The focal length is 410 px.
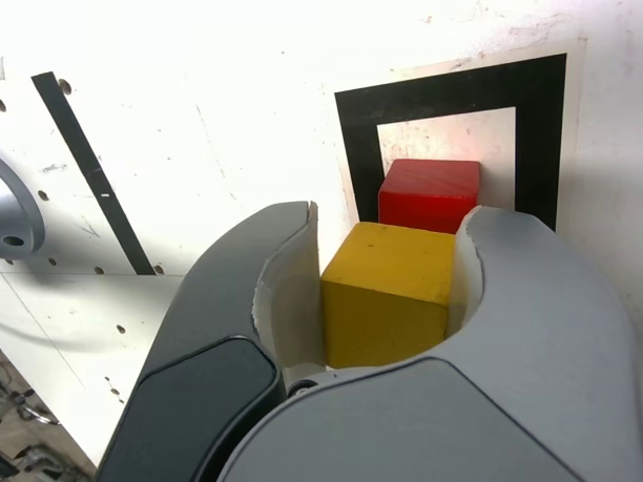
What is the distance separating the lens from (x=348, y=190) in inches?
8.80

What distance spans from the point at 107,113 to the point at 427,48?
0.621 feet

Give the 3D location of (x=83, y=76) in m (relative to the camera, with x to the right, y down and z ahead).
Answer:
(-0.139, -0.097, 0.238)

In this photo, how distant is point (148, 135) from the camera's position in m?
0.246

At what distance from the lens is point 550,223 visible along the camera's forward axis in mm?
198

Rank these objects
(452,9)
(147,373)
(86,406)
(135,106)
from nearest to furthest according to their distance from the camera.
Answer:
(147,373)
(452,9)
(135,106)
(86,406)

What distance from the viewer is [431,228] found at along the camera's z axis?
17.6 cm

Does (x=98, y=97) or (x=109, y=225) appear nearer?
(x=98, y=97)

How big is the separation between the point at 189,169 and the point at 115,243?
0.106 m

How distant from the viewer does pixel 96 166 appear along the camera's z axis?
0.273m

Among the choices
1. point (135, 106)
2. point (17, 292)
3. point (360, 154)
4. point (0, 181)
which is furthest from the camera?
point (17, 292)

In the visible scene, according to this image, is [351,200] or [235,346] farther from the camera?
[351,200]

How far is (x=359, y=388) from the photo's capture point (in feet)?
0.199

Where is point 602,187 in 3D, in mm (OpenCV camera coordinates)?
(126, -24, 183)

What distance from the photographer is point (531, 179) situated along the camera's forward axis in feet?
0.625

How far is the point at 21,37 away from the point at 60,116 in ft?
0.150

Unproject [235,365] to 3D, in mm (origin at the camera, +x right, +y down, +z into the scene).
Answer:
(-15, 21, 70)

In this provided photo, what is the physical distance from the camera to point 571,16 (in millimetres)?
155

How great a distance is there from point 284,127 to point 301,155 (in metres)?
0.017

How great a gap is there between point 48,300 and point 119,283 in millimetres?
109

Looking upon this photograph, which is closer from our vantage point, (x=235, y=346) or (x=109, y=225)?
(x=235, y=346)

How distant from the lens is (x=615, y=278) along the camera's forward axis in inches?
7.99

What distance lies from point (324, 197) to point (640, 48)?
0.488ft
